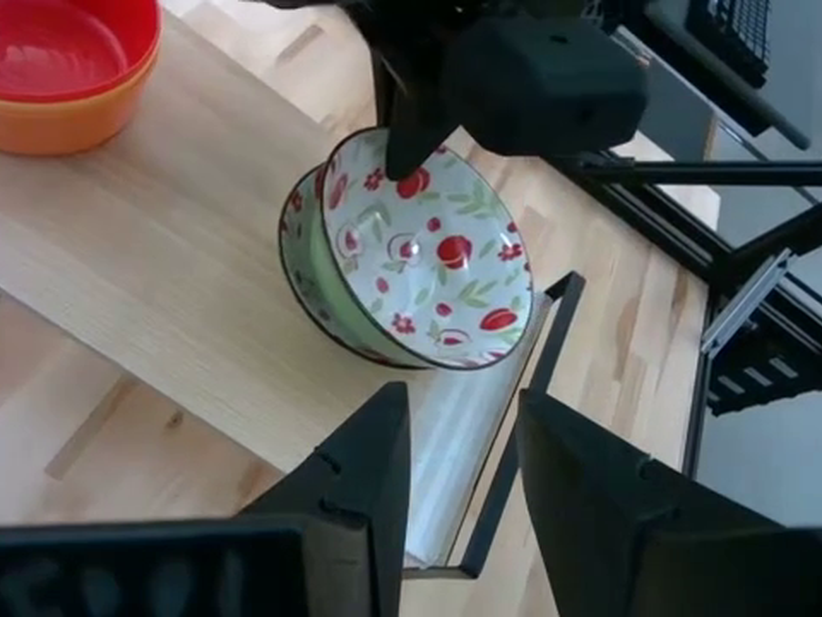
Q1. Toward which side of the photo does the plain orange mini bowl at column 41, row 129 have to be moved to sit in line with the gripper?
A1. right

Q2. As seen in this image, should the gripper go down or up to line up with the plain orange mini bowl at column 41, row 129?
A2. up

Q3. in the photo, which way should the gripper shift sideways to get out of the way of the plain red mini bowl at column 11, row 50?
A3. right

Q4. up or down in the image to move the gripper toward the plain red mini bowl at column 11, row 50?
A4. up

